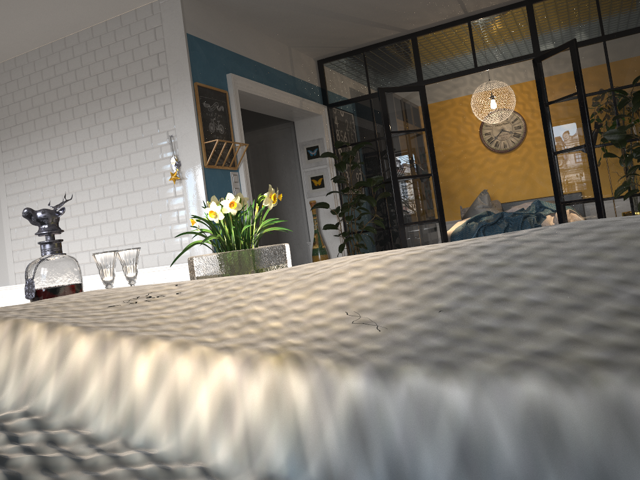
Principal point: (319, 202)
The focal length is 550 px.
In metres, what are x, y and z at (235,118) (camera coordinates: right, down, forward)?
(-0.82, -0.81, 5.36)

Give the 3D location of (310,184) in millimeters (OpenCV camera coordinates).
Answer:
(-128, -232, 7331)

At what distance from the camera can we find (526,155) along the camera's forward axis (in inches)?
347

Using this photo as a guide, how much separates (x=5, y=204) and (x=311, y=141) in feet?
12.0

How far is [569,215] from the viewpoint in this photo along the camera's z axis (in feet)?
19.8

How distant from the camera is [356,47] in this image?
23.4ft

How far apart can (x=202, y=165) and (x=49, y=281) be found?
3.30m

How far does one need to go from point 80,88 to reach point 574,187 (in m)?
5.19

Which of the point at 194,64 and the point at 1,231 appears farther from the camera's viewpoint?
the point at 1,231

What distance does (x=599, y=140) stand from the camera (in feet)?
19.6

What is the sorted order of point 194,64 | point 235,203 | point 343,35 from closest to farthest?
point 235,203
point 194,64
point 343,35

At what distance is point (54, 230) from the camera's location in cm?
165

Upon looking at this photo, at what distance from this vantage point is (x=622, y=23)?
5.88 metres

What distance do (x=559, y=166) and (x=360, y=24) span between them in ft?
8.96

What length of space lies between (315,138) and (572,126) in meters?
3.10

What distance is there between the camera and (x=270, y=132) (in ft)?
26.3

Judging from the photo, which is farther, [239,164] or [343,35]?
[343,35]

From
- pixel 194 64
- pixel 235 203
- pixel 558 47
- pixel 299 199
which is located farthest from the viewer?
pixel 299 199

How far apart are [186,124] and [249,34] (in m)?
1.57

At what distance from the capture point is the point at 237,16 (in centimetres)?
564

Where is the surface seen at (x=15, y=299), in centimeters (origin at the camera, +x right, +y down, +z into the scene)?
(-327, 105, 595)

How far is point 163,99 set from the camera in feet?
16.4

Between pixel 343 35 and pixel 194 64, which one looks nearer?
pixel 194 64
